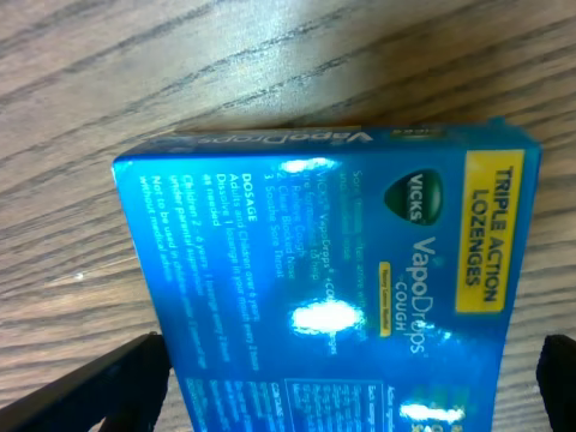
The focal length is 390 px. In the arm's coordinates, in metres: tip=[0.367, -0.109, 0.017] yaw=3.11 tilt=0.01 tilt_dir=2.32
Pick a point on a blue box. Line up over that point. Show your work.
Blue box: pixel (329, 239)
Where the gripper would land: (347, 357)
Offset right in the picture ≈ -0.004 m
Offset up in the picture ≈ 0.034 m
Picture right, in the arm's axes = (cos(yaw), sin(yaw)) = (cos(3.11), sin(3.11)) = (-1.000, 0.032)
Picture up, in the arm's axes = (-sin(yaw), cos(yaw)) = (-0.032, -1.000)
Move = offset right × picture right + offset up × picture up = -0.004 × (-1.000, 0.032) + 0.034 × (-0.032, -1.000) = (0.003, -0.034) m
Goal = tip + move = (0.367, -0.109) + (0.003, -0.034) = (0.370, -0.143) m
Distance to move = √(0.003² + (-0.034)²) = 0.034 m
Already lined up (within 0.02 m)? 0.034 ≥ 0.02, so no
